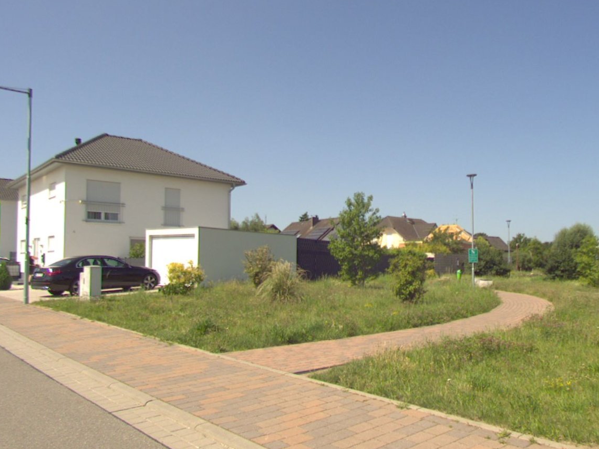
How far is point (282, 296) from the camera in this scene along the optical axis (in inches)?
601

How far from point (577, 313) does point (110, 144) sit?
2700 centimetres

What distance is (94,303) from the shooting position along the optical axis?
15500 mm

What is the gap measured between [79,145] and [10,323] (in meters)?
18.5

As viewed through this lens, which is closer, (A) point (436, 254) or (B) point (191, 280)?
(B) point (191, 280)

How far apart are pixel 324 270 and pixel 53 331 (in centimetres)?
2068

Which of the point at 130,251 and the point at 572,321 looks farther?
the point at 130,251

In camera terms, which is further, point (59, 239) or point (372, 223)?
point (59, 239)

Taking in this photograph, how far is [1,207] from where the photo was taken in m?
38.8

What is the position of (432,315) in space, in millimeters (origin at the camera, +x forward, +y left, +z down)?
(11475, -2985, 1981)

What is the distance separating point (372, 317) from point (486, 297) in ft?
24.5

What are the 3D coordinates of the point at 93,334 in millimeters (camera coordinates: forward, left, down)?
(9806, 3731, 1959)

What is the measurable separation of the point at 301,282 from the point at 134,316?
206 inches

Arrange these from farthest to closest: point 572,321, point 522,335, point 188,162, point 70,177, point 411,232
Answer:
point 411,232
point 188,162
point 70,177
point 572,321
point 522,335

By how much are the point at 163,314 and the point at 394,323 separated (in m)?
5.41

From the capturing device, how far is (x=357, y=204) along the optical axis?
78.8 feet

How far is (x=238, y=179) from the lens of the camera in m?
31.4

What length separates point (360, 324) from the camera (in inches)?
400

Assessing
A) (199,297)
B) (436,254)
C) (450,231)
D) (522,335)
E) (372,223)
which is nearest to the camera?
(522,335)

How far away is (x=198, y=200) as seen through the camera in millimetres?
30027

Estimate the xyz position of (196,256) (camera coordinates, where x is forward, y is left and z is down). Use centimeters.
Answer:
(2217, 425, 129)

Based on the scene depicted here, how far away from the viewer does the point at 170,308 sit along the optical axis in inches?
543

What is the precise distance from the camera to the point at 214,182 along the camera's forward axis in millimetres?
30074
